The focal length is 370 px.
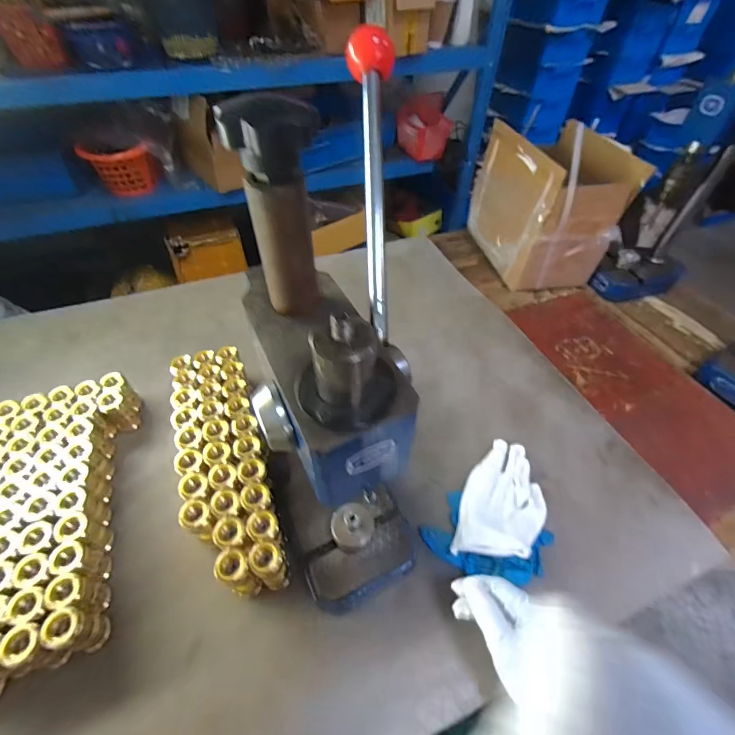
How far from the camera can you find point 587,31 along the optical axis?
1369mm

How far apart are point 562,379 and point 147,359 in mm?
696

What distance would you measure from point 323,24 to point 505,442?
1.118 metres

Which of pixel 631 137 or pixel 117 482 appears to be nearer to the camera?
pixel 117 482

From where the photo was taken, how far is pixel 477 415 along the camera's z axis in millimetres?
573

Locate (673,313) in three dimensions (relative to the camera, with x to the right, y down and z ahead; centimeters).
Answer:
(61.8, -10.8, 74.9)

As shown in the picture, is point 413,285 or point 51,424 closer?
point 51,424

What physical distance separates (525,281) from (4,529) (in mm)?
874

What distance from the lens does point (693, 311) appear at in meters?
0.772

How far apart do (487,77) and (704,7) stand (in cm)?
118.5

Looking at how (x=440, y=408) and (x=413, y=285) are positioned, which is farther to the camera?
(x=413, y=285)

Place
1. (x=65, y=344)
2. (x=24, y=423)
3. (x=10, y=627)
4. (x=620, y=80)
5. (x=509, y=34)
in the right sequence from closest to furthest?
(x=10, y=627), (x=24, y=423), (x=65, y=344), (x=509, y=34), (x=620, y=80)

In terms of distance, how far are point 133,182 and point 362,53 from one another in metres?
1.061

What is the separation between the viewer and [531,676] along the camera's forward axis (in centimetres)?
31.3

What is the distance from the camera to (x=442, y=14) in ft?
3.418

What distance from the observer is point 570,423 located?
554 mm

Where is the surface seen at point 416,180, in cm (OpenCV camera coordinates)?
(21.9, -83.7, 166.2)

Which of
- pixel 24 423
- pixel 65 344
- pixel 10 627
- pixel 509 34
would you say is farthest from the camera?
pixel 509 34

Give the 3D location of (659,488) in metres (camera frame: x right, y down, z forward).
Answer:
(0.386, 0.160, 0.492)

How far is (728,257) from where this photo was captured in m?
1.823

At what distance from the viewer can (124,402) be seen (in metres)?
0.525

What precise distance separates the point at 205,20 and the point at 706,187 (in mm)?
1171

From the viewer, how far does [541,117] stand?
60.88 inches
